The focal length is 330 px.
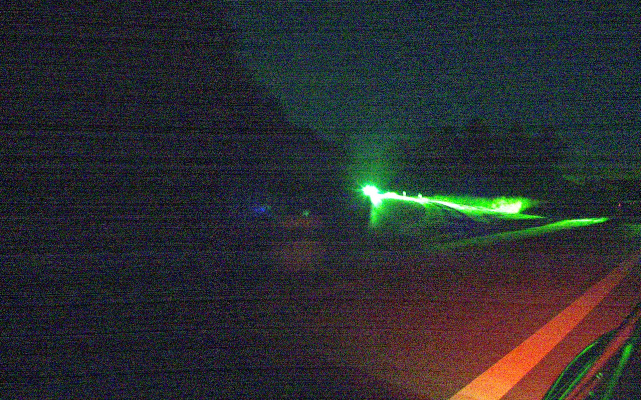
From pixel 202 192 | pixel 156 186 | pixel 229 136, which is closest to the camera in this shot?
pixel 156 186

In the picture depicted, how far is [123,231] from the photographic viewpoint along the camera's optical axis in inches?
454

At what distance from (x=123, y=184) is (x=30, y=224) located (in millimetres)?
3723

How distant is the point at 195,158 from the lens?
16435mm

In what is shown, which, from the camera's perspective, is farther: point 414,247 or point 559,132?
point 559,132

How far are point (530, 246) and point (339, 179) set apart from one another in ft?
93.0

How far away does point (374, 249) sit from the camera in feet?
30.6

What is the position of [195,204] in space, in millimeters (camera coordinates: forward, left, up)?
(17667, 6453, -434)

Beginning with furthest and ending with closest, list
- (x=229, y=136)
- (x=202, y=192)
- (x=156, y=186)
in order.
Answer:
(x=229, y=136) → (x=202, y=192) → (x=156, y=186)

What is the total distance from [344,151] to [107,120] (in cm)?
3207

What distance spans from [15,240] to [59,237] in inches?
54.4

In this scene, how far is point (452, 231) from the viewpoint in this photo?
1491cm

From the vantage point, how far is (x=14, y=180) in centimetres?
1113

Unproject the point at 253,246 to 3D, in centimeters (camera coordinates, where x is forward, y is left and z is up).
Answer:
(1078, 204, -157)

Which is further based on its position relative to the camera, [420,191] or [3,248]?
[420,191]

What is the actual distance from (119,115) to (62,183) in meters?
3.19

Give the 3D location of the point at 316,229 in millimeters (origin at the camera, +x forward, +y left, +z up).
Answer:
(16203, -28, -1585)

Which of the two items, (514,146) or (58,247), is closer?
(58,247)

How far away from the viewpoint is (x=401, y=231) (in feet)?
45.7

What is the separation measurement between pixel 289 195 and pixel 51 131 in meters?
16.4

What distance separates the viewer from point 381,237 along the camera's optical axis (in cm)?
1201

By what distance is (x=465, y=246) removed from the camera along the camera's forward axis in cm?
942

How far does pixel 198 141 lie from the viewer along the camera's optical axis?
53.7 feet
